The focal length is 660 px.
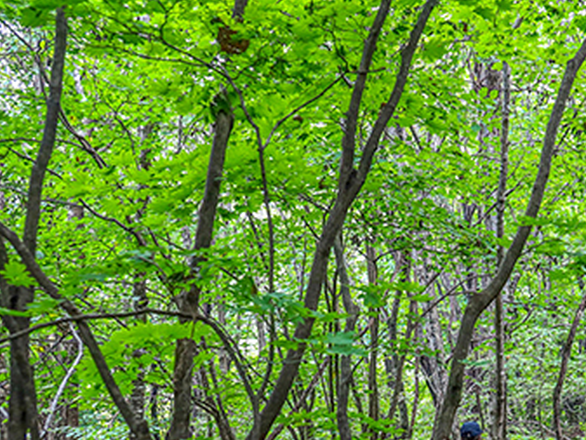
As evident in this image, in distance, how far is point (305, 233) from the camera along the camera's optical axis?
5610 mm

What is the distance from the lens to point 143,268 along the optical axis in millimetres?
2774

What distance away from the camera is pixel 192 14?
315 cm

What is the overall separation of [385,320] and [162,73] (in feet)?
11.9

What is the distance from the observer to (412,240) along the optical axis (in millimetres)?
4635

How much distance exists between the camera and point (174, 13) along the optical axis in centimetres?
314

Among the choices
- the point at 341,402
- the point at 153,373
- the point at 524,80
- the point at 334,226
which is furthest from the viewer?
the point at 524,80

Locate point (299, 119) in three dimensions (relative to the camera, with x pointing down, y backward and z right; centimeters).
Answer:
(-52, -366, 6)

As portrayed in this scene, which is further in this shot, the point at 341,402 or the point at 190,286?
the point at 341,402

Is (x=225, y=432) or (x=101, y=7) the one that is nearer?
(x=101, y=7)

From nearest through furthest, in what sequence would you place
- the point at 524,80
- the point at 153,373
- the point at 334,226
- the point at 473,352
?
1. the point at 334,226
2. the point at 153,373
3. the point at 524,80
4. the point at 473,352

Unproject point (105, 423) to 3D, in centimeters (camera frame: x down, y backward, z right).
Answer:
(255, -838, -227)

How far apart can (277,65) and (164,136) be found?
558cm

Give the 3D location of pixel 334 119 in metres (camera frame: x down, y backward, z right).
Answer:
(-0.58, -4.02, 0.27)

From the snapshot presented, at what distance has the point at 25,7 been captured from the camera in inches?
114

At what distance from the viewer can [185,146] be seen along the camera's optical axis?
300 inches

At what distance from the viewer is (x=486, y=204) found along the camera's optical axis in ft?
19.5

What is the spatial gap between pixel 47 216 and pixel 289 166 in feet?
14.5

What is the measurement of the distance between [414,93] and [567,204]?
12.3ft

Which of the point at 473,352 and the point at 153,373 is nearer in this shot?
the point at 153,373

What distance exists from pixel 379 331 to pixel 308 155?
92.8 inches

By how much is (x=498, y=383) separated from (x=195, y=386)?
105 inches

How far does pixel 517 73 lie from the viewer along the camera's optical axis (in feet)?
19.8
